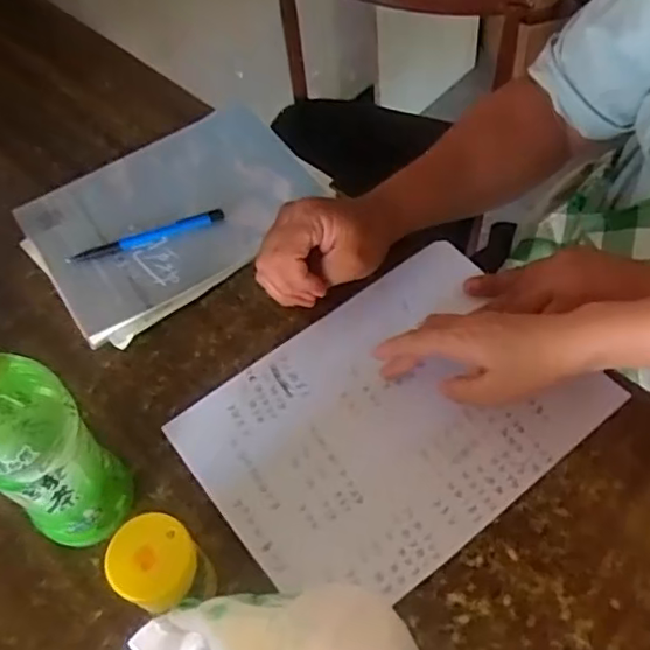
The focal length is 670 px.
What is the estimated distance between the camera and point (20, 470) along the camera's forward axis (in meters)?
0.348

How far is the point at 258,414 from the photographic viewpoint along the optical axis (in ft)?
1.734

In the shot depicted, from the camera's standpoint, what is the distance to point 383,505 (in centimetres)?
48.5

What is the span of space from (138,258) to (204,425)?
17.3 centimetres

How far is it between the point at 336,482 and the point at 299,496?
2.9 centimetres

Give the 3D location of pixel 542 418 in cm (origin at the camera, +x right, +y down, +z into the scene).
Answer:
(16.6, 7.1, 51.2)

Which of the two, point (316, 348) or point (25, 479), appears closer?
point (25, 479)

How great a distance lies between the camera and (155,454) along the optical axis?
0.513 m

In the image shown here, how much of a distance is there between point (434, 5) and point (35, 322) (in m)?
0.753

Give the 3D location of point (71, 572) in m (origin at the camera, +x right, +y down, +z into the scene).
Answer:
(-0.176, 0.172, 0.474)

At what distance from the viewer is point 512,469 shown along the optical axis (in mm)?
491

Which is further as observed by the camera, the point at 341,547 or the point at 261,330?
the point at 261,330

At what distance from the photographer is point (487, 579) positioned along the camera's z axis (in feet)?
1.486

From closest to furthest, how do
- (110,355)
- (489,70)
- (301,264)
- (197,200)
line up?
1. (301,264)
2. (110,355)
3. (197,200)
4. (489,70)

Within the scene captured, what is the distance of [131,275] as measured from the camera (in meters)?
0.591

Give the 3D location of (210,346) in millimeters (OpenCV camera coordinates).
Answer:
(-95, 18, 564)

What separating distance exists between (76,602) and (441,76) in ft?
5.581

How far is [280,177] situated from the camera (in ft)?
2.093

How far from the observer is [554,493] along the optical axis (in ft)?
1.577

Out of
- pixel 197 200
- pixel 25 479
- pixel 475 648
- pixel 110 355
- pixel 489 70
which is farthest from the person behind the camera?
pixel 489 70

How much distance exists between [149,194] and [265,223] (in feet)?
0.386

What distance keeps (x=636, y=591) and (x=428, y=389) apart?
19.6 centimetres
